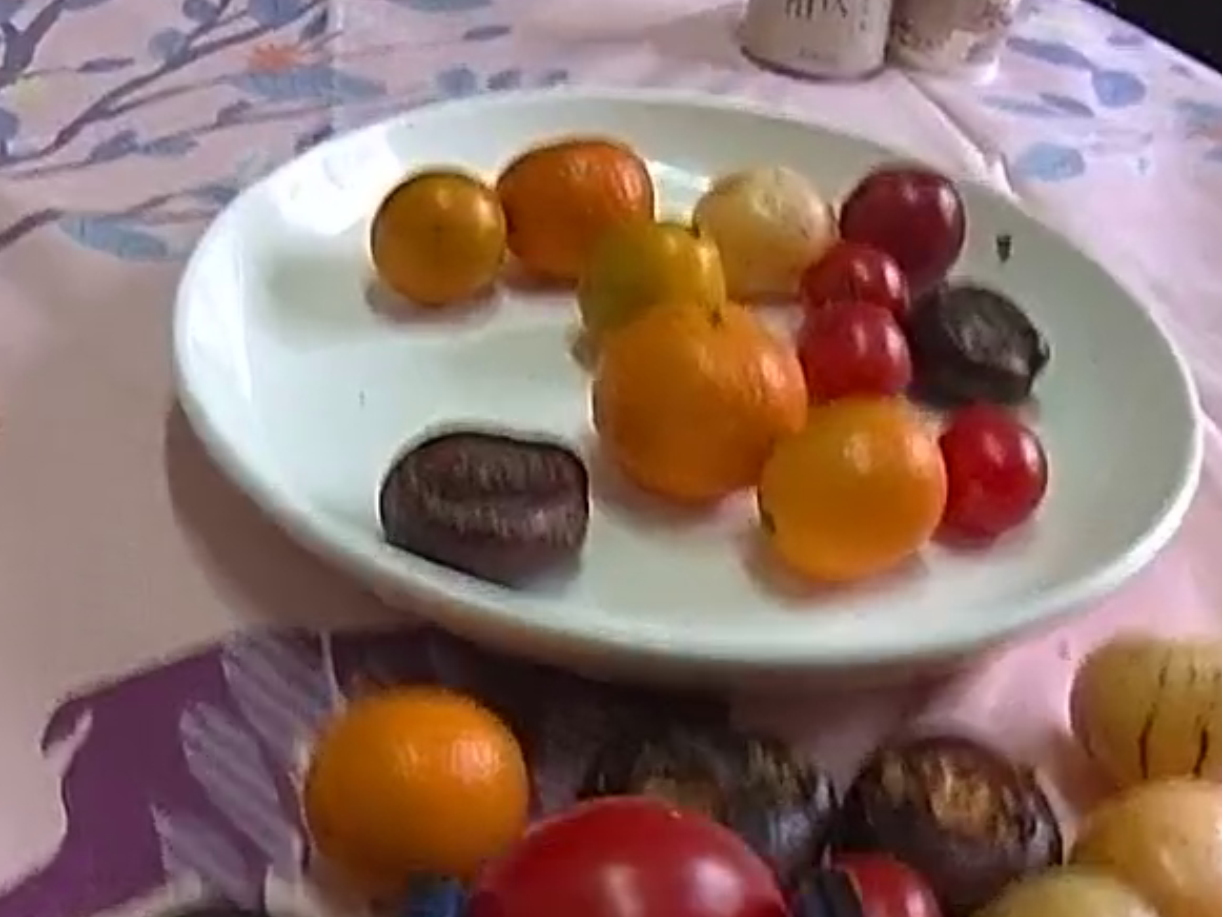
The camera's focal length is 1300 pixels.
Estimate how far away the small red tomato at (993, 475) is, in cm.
29.9
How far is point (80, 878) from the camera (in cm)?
21.5
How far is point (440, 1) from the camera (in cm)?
56.2
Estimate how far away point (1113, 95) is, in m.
0.543
